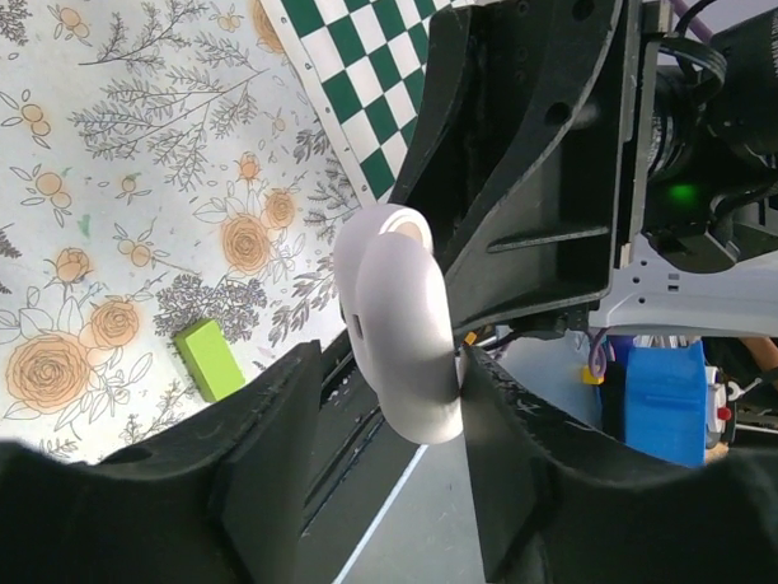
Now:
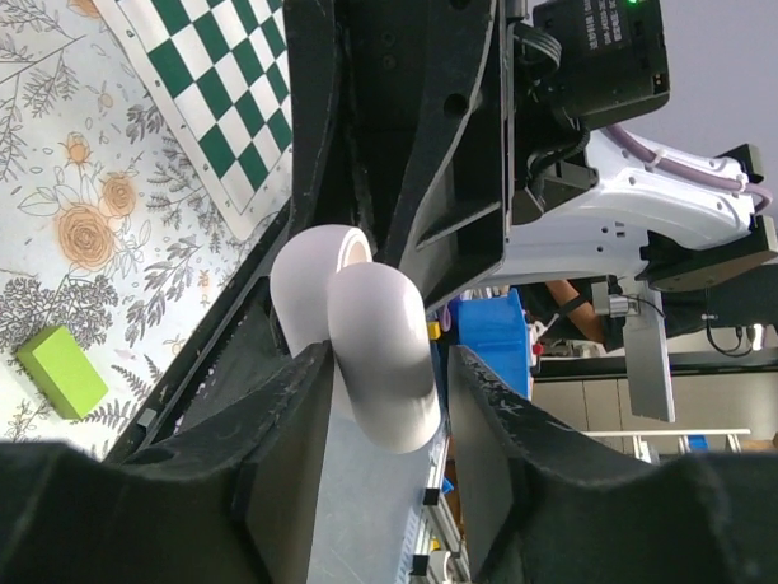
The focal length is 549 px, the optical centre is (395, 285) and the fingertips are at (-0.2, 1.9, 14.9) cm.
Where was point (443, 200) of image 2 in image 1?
[537, 212]
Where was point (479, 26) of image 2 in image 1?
[597, 35]
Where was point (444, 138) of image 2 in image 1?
[538, 144]
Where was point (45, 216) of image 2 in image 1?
[214, 223]
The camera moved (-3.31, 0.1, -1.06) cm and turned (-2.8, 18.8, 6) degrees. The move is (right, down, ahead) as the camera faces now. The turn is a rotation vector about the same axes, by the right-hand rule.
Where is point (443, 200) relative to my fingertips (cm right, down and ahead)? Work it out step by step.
Match in image 1: (537, 212)
Lens distortion: small
With the camera's turn undone = (537, 212) rotated by (2.8, -18.8, -6) degrees = (345, 182)
Shift in x = 345 - 443 = -98 px
Pixels from centre = 345 - 395 = -50 px
Depth = (focal length · move right - pixels from centre · move ahead) / shift = (549 · (-3.31) - (-50) · (-1.06)) / (-98) = (-1817.19 - 53) / (-98) = -1870.19 / (-98) = 19.1 cm
Right of the camera = (x - centre x) · depth / focal length = (443 - 395) · 19.1 / 549 = 1.7 cm
Down from the camera = (y - centre y) · depth / focal length = (200 - 285) · 19.1 / 549 = -3.0 cm
From the fingertips = (right, down, depth) - fingertips = (1.7, -3.0, 19.1) - (-0.2, 1.9, 14.9) = (1.9, -4.9, 4.2) cm
Would closing now pinch that exact spot? no
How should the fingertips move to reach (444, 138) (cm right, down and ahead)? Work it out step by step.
Match in image 1: (538, 144)
Lens distortion: small
With the camera's turn undone = (538, 144) rotated by (2.8, -18.8, -6) degrees = (339, 114)
Shift in x = 339 - 444 = -105 px
Pixels from centre = 339 - 395 = -56 px
Depth = (focal length · move right - pixels from centre · move ahead) / shift = (549 · (-3.31) - (-56) · (-1.06)) / (-105) = (-1817.19 - 59.36) / (-105) = -1876.55 / (-105) = 17.9 cm
Right of the camera = (x - centre x) · depth / focal length = (444 - 395) · 17.9 / 549 = 1.6 cm
Down from the camera = (y - centre y) · depth / focal length = (138 - 285) · 17.9 / 549 = -4.8 cm
From the fingertips = (right, down, depth) - fingertips = (1.6, -4.8, 17.9) - (-0.2, 1.9, 14.9) = (1.8, -6.7, 3.0) cm
Would closing now pinch that exact spot? no
